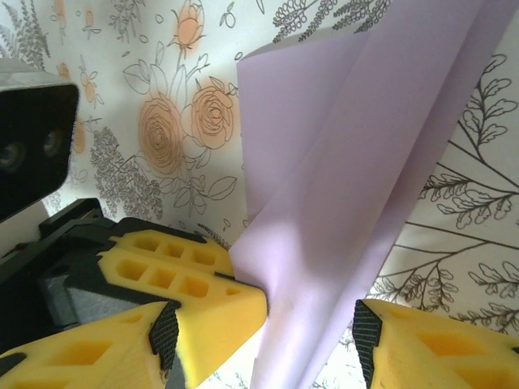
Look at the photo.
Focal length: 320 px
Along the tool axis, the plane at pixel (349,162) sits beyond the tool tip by 0.02 m.
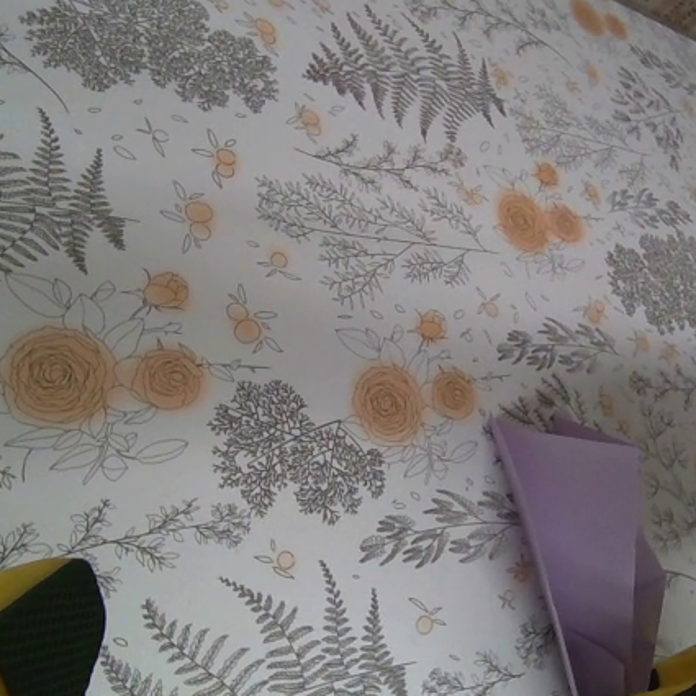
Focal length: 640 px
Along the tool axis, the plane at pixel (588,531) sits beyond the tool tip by 0.18 m.
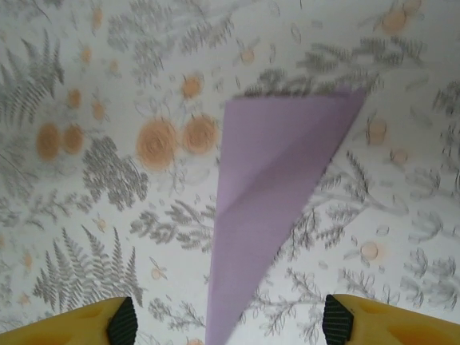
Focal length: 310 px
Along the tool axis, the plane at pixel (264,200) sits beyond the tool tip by 0.12 m.
